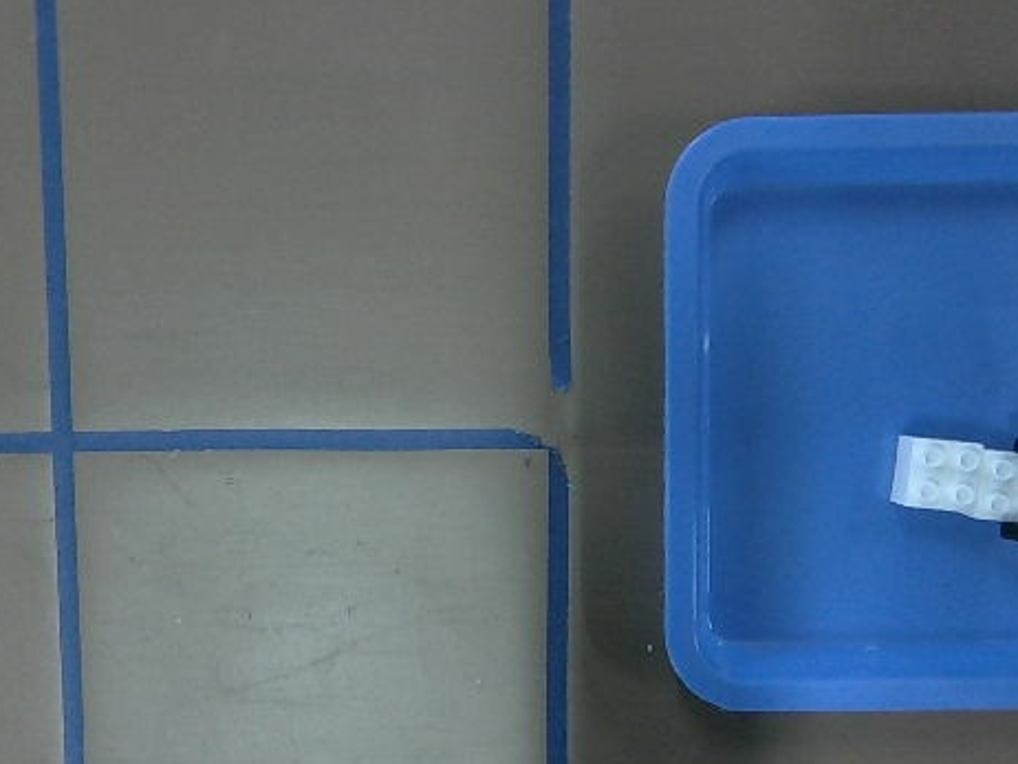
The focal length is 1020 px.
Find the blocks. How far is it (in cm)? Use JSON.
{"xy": [975, 481], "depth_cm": 46.7}
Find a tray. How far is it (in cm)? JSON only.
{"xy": [792, 252], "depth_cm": 47.9}
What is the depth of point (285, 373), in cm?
49.3
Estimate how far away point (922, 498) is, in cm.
46.7
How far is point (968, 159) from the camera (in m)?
0.458
